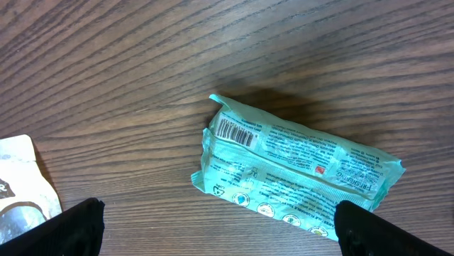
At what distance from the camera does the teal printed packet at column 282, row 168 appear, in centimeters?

roughly 14.4cm

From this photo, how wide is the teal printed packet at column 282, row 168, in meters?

roughly 0.064m

